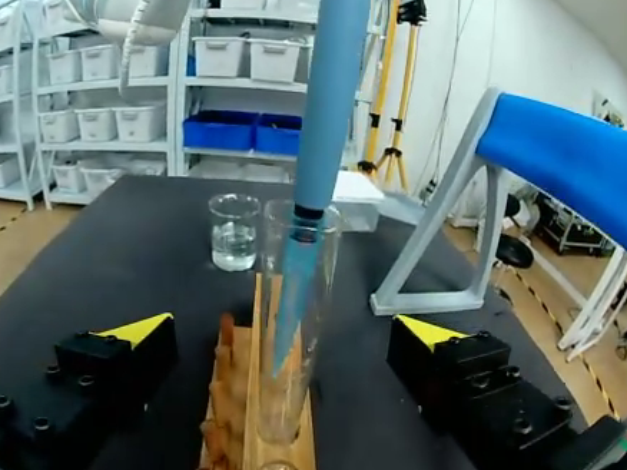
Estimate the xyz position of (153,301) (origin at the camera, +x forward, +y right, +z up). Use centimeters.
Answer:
(30.1, -17.7, -7.8)

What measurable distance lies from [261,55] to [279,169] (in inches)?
33.56

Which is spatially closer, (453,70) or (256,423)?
(256,423)

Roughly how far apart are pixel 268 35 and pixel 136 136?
1.126 meters

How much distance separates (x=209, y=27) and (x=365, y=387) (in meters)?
2.232

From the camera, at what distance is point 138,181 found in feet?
1.887

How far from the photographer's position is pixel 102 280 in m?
0.306

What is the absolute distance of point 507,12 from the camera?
71.12 inches

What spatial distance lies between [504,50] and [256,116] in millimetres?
2374

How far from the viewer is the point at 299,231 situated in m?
0.073

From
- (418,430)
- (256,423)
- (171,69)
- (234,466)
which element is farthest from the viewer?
(171,69)

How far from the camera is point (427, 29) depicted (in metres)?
1.883

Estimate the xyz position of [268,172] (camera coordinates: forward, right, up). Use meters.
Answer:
(2.044, -0.310, 0.430)

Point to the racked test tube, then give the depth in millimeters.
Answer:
(307,357), 96 millimeters

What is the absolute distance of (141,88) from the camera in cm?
179.0

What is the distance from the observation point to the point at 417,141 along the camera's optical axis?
234.0 cm

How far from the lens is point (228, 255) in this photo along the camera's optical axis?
0.365 metres

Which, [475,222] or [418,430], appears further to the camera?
[475,222]
